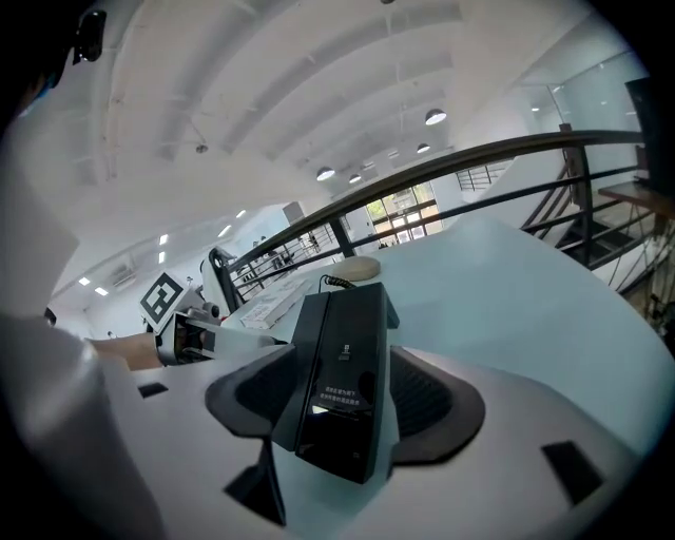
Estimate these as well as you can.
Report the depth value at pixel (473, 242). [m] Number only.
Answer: 0.369
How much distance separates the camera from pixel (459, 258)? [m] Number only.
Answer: 0.334
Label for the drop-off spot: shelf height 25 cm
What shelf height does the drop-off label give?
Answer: The label gives a shelf height of 25 cm.
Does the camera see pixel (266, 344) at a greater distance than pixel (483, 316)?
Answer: No
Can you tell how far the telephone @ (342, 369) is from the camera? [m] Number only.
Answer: 0.135
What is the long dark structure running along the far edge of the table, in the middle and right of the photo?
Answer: a metal railing
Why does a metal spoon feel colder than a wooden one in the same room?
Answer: Metal conducts heat away from your hand faster than wood does.
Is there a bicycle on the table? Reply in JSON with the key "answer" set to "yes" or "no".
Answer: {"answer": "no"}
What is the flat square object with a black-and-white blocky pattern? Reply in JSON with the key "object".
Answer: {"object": "fiducial marker"}
